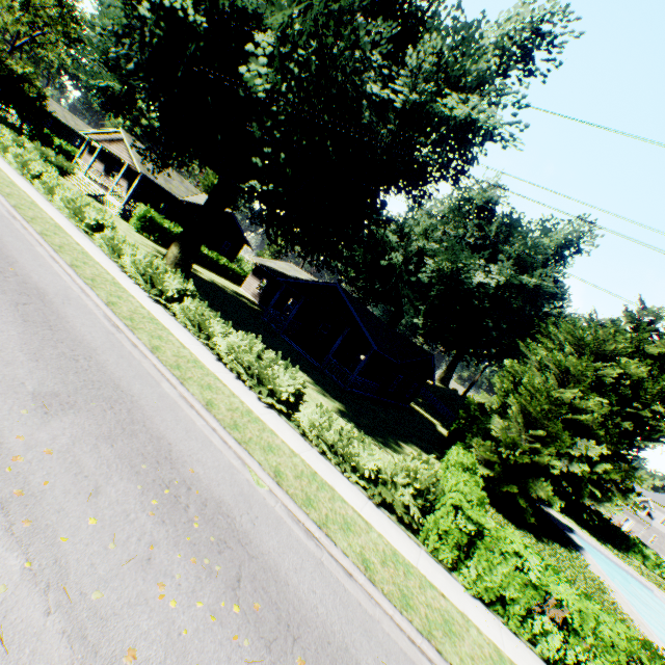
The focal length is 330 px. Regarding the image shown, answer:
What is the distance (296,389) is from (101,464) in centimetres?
702

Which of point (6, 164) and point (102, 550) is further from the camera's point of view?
point (6, 164)

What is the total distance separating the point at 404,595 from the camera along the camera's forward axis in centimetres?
675

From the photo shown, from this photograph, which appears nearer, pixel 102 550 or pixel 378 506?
pixel 102 550

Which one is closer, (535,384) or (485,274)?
(535,384)

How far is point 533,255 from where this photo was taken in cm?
3316

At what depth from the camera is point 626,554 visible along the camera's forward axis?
37406mm

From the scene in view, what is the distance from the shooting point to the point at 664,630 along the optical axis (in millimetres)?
24391

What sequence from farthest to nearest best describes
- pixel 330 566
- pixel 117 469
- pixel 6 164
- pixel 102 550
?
pixel 6 164 > pixel 330 566 > pixel 117 469 > pixel 102 550

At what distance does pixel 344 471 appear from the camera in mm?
10539

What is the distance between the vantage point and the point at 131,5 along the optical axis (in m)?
14.3

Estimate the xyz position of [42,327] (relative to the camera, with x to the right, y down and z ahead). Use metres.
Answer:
(-6.59, -0.11, 7.54)

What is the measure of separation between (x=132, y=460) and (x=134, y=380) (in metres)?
2.80

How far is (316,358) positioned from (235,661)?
73.4 ft

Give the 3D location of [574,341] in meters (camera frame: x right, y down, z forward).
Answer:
(13.41, 0.49, 18.45)

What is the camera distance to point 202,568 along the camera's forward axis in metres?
4.70

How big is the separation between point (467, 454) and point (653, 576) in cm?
3530

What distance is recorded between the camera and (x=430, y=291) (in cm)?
3884

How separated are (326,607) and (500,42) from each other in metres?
22.7

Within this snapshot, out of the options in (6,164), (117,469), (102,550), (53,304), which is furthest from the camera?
(6,164)

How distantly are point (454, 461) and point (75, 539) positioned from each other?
532 inches

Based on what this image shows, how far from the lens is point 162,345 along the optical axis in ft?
34.4

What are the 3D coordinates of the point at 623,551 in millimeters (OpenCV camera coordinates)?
(34076, 25572, 38875)
